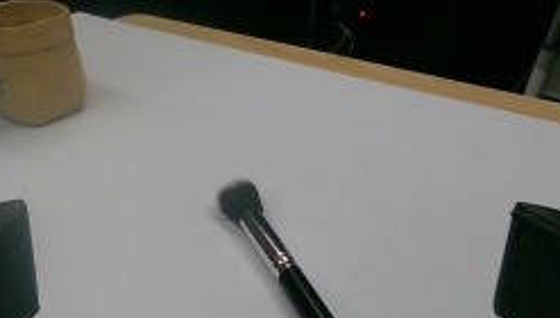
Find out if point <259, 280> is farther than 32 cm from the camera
no

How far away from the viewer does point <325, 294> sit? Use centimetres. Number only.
22.4

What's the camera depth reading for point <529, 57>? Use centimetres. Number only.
159.1

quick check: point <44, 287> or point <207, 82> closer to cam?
point <44, 287>

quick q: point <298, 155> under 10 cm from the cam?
no

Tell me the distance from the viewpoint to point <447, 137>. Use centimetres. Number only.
36.6

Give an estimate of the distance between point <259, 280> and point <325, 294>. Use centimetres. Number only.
3.1

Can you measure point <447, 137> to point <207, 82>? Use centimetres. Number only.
20.6

